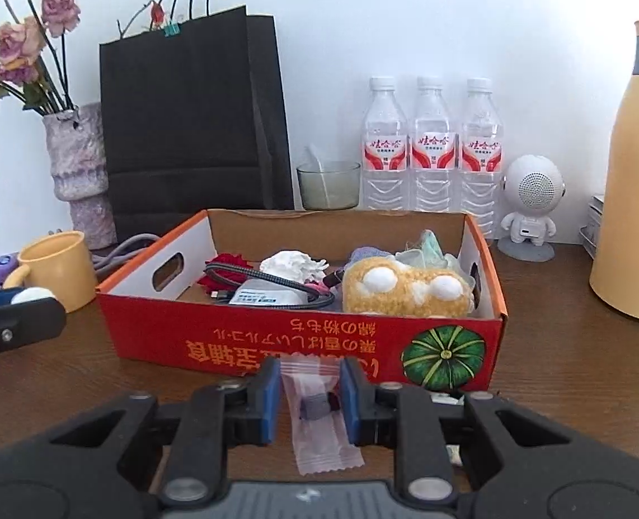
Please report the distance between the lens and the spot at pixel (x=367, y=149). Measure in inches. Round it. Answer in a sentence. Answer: The camera sees the spot at pixel (x=367, y=149) at a depth of 20in.
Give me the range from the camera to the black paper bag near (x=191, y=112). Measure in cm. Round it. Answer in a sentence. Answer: The range from the camera to the black paper bag near (x=191, y=112) is 49cm.
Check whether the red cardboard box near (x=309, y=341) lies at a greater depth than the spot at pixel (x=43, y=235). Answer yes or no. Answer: No.
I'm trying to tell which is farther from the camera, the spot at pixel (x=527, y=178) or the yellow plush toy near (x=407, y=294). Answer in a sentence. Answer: When the spot at pixel (x=527, y=178) and the yellow plush toy near (x=407, y=294) are compared by camera distance, the farther is the spot at pixel (x=527, y=178).
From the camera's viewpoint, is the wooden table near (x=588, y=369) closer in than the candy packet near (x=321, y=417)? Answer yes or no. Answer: No.
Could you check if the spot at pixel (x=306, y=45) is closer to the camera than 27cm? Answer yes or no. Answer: No.
